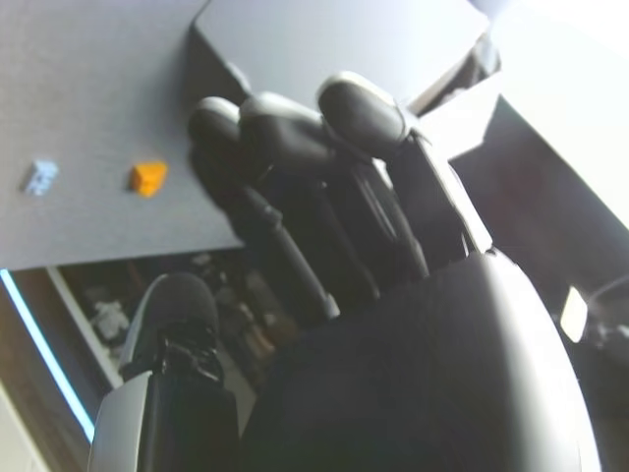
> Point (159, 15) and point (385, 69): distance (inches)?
6.9
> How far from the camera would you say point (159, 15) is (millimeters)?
236
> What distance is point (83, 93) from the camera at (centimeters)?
24.9
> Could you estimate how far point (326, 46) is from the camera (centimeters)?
21.6
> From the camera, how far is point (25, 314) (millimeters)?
538
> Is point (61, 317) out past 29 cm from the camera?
Yep.
